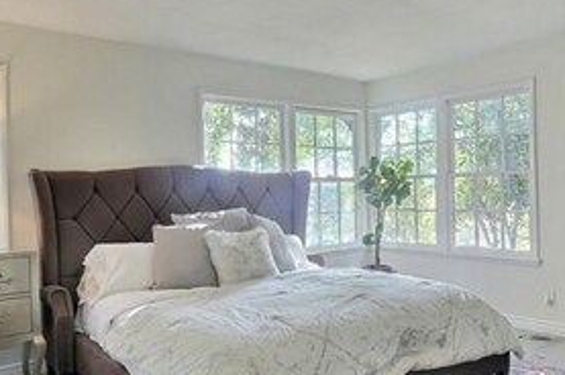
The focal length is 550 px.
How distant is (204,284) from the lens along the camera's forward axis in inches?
145

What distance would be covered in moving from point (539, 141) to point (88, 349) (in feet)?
12.1

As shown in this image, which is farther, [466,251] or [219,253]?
[466,251]

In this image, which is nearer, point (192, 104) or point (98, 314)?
point (98, 314)

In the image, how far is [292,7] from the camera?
375cm

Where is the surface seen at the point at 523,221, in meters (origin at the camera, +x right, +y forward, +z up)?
(2.13, 4.61, -0.30)

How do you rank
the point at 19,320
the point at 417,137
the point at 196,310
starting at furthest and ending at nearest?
1. the point at 417,137
2. the point at 19,320
3. the point at 196,310

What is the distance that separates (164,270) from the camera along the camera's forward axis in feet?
11.9

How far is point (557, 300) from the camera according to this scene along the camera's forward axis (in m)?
4.27

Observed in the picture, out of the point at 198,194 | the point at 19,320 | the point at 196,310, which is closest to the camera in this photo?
the point at 196,310

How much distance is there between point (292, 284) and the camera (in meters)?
3.44

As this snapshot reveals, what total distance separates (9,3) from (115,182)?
52.5 inches

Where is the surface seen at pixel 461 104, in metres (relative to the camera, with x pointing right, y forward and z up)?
(1.75, 5.12, 0.79)

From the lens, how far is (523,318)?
4533 mm

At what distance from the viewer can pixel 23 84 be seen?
414cm

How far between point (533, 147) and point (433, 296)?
6.83 ft

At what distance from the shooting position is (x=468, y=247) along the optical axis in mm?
5071

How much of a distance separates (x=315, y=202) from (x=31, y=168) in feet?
8.75

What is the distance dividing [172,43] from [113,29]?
1.69 ft

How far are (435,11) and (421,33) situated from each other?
51 cm

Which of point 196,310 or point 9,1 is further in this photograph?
point 9,1

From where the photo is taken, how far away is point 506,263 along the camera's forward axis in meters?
4.68

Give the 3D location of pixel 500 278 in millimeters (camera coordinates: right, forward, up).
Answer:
(1986, 4748, -820)
